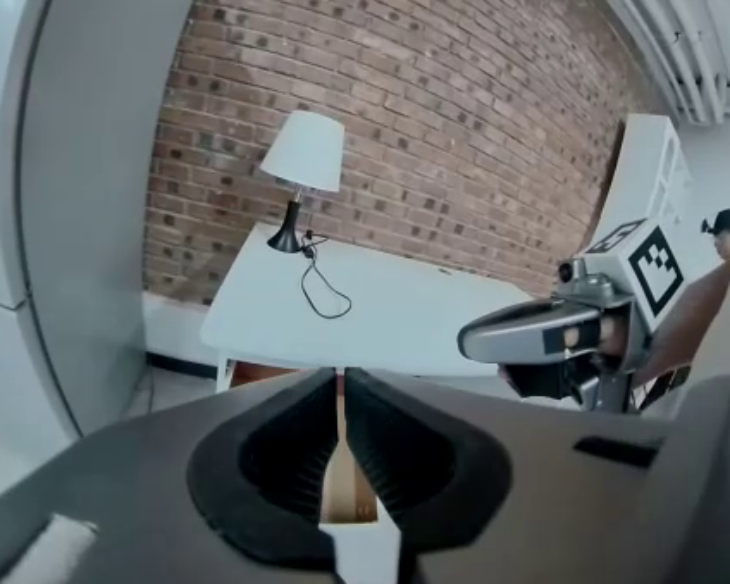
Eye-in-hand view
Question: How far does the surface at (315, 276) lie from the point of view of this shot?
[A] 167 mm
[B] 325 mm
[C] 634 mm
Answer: [C]

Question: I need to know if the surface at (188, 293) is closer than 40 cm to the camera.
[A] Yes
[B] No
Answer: [B]

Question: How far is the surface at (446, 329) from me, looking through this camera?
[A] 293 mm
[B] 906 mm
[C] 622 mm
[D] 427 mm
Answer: [C]

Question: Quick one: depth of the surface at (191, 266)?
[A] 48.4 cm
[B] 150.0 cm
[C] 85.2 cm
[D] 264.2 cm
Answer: [C]

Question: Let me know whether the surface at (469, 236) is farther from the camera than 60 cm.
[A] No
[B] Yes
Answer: [B]

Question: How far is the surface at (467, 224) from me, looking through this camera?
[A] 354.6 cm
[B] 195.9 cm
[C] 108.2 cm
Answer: [C]

